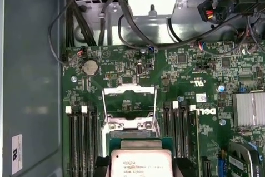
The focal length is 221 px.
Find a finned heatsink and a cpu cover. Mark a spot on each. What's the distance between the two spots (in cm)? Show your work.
Finned heatsink: at (252, 108), depth ≈ 27.6 cm
Cpu cover: at (129, 90), depth ≈ 29.7 cm
Difference across the image ≈ 15.7 cm
Depth difference = 29.7 − 27.6 = 2.1 cm
Total distance = √(difference across the image² + depth difference²) = √(15.7² + 2.1²) = 15.8 cm
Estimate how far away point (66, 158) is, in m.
0.288
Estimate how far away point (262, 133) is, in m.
0.283
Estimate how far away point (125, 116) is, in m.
0.291
